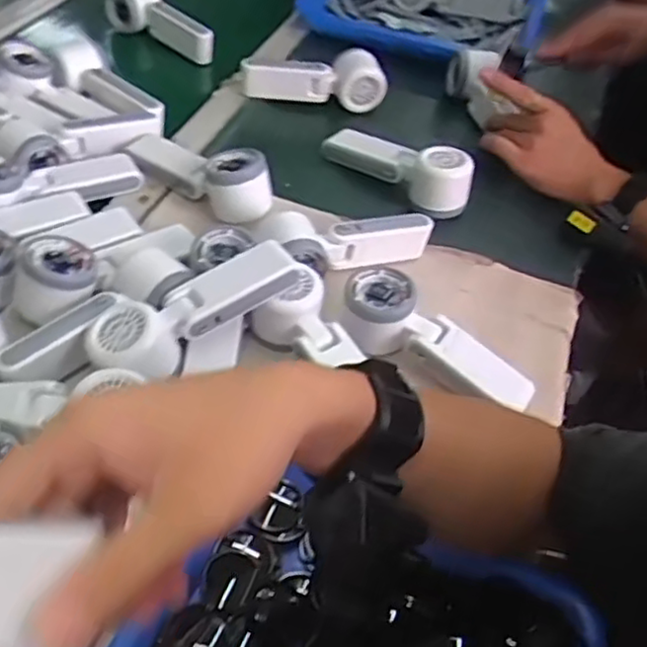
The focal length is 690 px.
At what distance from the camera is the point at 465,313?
24.90 inches

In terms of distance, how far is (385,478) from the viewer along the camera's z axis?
324mm

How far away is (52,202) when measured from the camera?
2.034 ft

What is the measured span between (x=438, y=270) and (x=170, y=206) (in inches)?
10.48

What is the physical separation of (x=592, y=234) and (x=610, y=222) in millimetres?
21

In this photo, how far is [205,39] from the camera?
33.82 inches

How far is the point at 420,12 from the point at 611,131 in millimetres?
326

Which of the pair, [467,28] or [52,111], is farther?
[467,28]

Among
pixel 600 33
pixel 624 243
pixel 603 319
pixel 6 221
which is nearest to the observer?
pixel 6 221

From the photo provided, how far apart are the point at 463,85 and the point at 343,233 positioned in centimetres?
37.6

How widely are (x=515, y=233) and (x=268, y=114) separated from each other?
1.047 feet

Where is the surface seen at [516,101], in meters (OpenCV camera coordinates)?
(0.211, -0.244, 0.780)

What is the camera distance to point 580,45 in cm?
85.8

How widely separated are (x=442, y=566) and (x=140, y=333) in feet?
0.84

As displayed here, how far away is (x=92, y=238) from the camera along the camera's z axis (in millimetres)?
612

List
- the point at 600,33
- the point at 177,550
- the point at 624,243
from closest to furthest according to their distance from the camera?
the point at 177,550 → the point at 624,243 → the point at 600,33

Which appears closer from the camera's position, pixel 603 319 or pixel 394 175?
pixel 394 175

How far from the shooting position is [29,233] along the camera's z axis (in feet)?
1.93

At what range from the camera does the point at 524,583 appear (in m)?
0.44

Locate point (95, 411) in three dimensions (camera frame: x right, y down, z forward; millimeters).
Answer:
(-81, 31, 241)

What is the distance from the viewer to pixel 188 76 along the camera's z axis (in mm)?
913

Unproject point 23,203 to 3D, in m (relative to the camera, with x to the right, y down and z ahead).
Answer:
(-0.272, -0.108, 0.614)
